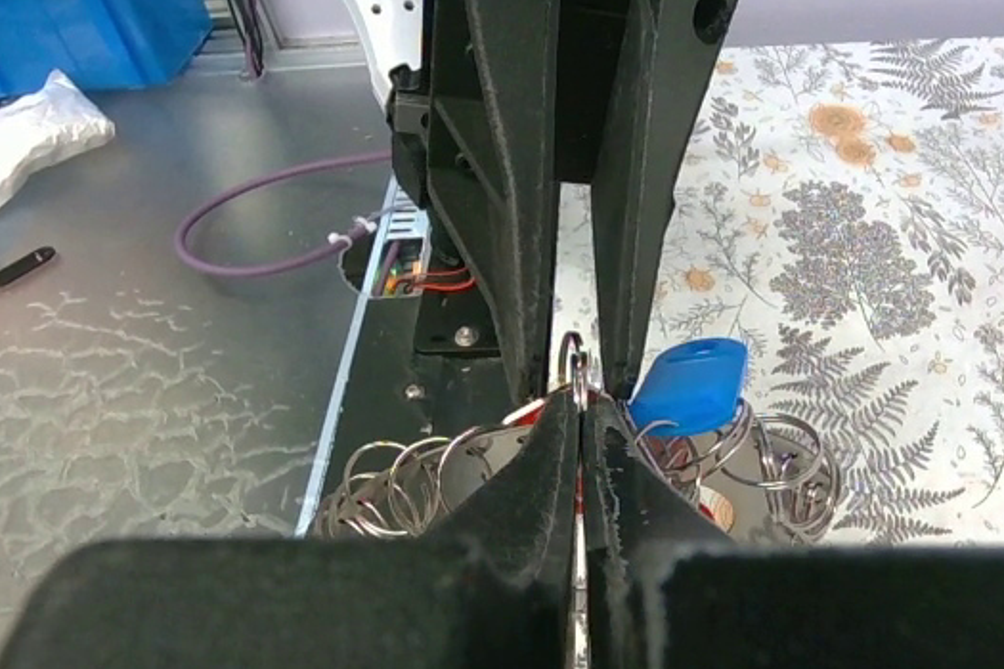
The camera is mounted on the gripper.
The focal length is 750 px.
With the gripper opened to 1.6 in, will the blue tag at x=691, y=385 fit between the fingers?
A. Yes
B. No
A.
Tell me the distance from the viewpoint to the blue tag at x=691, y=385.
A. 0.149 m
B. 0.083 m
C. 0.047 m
A.
